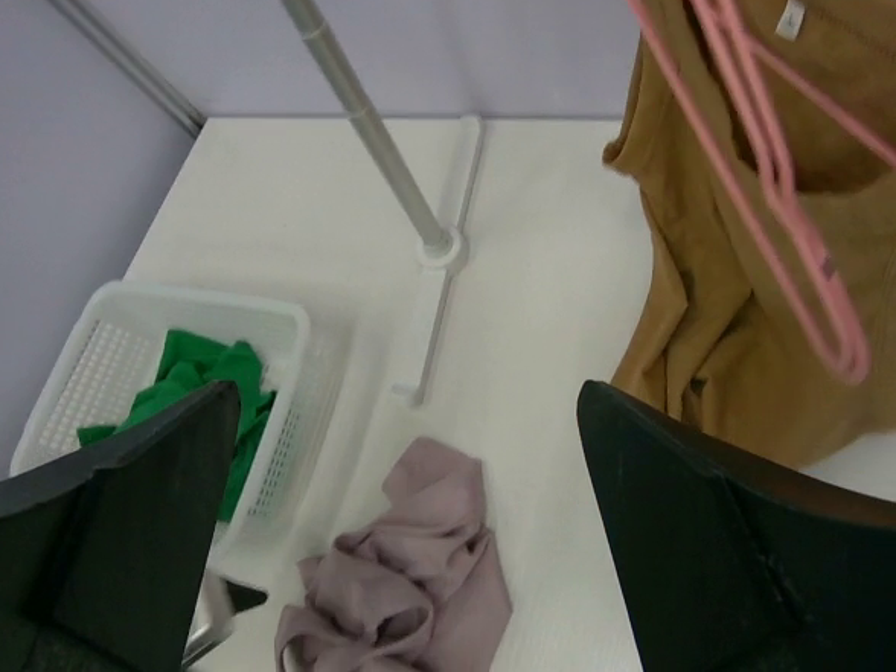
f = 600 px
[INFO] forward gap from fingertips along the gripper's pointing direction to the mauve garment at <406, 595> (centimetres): 6.3
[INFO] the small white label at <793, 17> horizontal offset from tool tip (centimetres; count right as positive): 17.4
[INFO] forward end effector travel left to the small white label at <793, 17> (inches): 7.6
